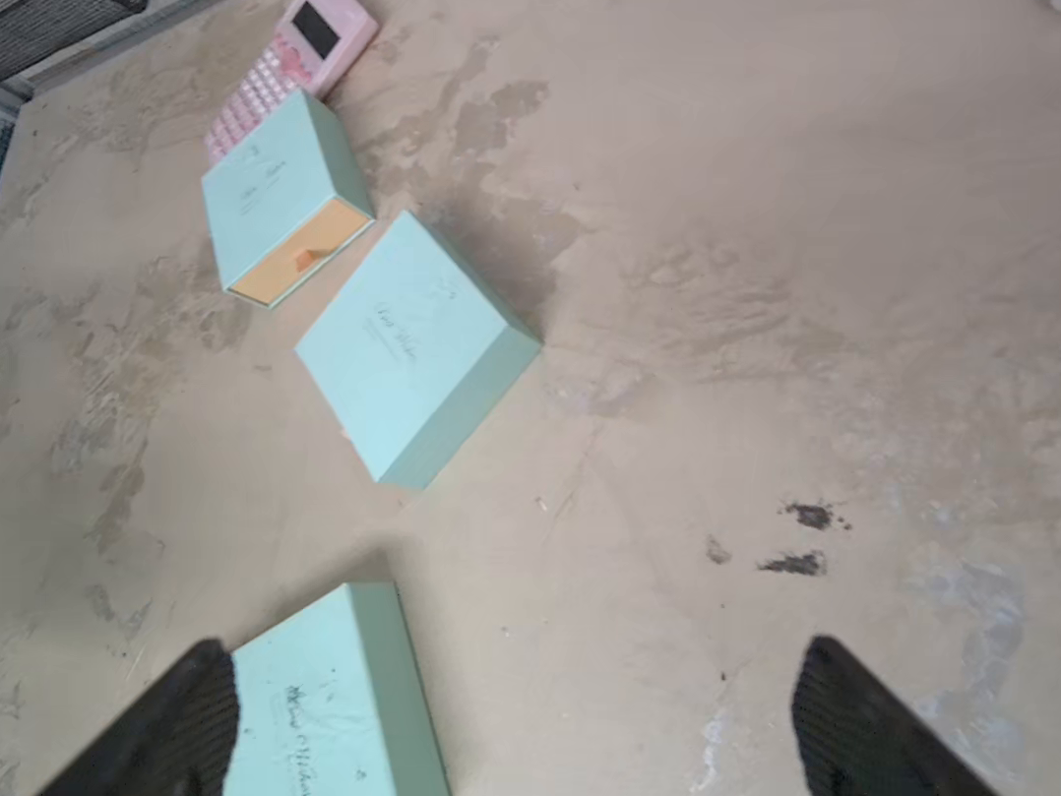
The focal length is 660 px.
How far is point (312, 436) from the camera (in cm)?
38.0
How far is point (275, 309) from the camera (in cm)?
42.7
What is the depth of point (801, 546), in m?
0.249
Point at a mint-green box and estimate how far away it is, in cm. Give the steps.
Position in the image: (415, 352)
Edge pixels: (345, 430), (476, 275)
Apparent size = sqrt((476 - 345)^2 + (430 - 275)^2) = 203 px
Physical size ≈ 9.6 cm
Distance = focal length * physical size / apparent size = 660 * 9.6 / 203 = 31.2 cm
